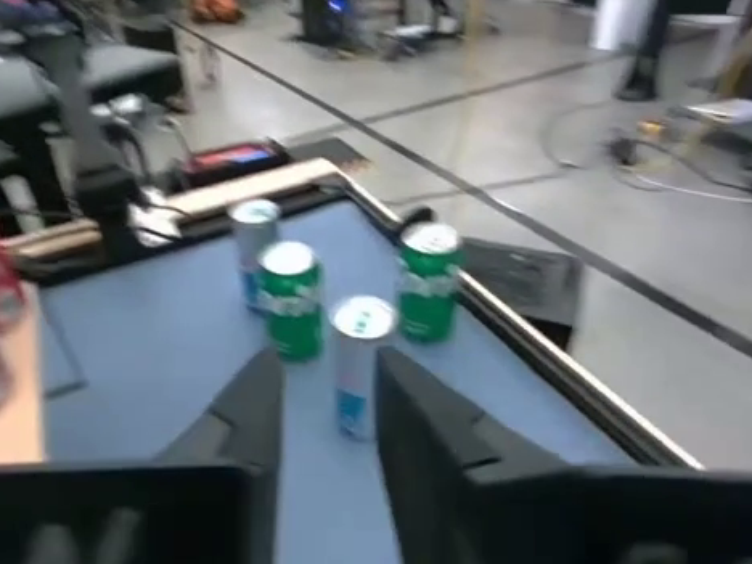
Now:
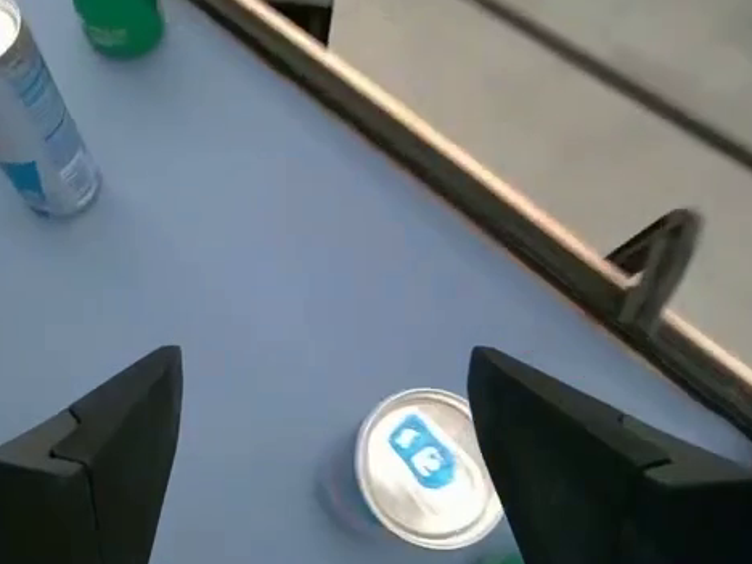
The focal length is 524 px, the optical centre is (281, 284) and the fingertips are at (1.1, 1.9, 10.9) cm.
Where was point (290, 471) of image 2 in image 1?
out of view
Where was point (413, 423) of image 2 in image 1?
out of view
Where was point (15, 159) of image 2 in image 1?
[353, 392]
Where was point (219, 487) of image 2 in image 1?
out of view
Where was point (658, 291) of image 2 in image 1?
out of view
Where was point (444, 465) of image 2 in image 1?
out of view
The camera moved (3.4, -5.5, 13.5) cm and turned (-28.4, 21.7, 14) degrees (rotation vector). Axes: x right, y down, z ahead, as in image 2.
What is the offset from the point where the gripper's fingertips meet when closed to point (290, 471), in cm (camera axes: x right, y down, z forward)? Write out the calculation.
Same point in image 1: out of view, so can't triangulate
Estimated depth ~ 25.8 cm
Right of the camera = (x - centre x) * depth / focal length = (290 - 281) * 25.8 / 524 = 0.4 cm
Down from the camera = (y - centre y) * depth / focal length = (471 - 284) * 25.8 / 524 = 9.2 cm
Offset = (right, down, depth) - fingertips = (0.4, 9.2, 25.8) - (1.1, 1.9, 10.9) = (-0.7, 7.3, 14.9) cm
Is that point where the fingertips would close? no
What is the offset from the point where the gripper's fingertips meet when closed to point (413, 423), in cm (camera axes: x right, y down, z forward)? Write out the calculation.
Same point in image 1: out of view, so can't triangulate
Estimated depth ~ 18.3 cm
Right of the camera = (x - centre x) * depth / focal length = (413 - 281) * 18.3 / 524 = 4.6 cm
Down from the camera = (y - centre y) * depth / focal length = (423 - 284) * 18.3 / 524 = 4.9 cm
Offset = (right, down, depth) - fingertips = (4.6, 4.9, 18.3) - (1.1, 1.9, 10.9) = (3.5, 3.0, 7.4) cm
Is that point where the fingertips would close? no
